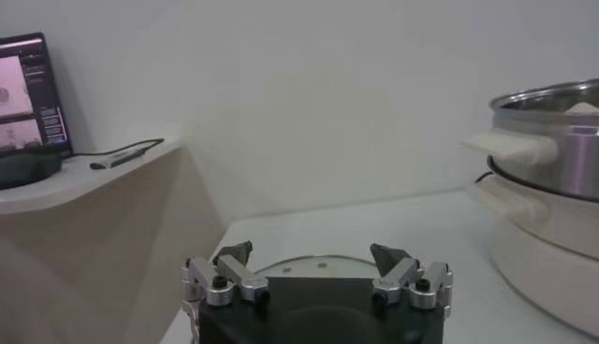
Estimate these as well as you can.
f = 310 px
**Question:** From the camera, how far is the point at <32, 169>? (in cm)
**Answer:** approx. 44.5 centimetres

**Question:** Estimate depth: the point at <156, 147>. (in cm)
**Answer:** approx. 57.3 centimetres

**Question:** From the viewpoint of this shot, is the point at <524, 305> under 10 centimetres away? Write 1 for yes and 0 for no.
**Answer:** 0

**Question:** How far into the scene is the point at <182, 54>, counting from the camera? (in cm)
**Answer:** approx. 62.0 centimetres

